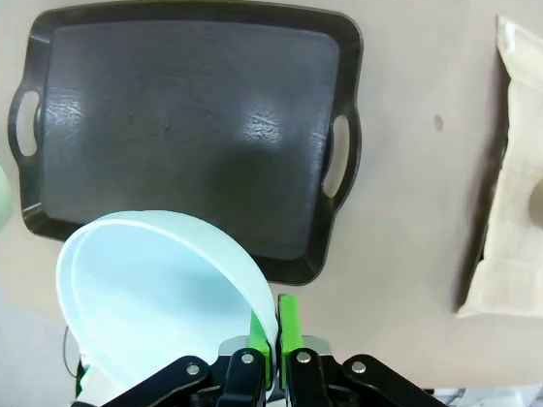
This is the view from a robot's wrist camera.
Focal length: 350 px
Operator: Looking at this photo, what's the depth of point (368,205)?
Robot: 37.5 cm, roughly.
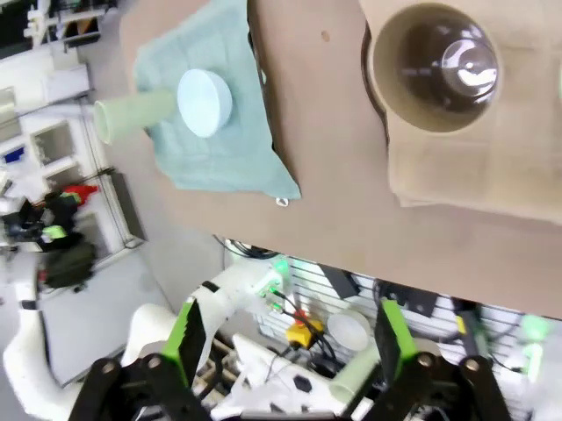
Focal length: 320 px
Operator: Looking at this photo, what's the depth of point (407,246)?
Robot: 42.0 cm, roughly.
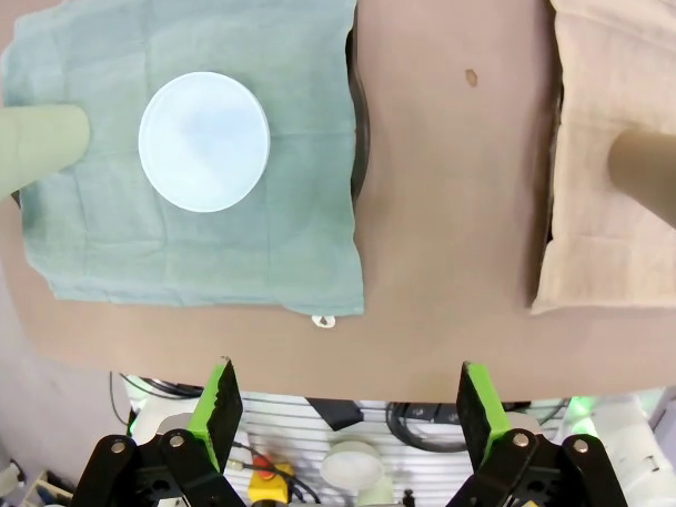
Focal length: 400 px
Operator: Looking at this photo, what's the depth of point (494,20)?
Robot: 29.1 cm, roughly.
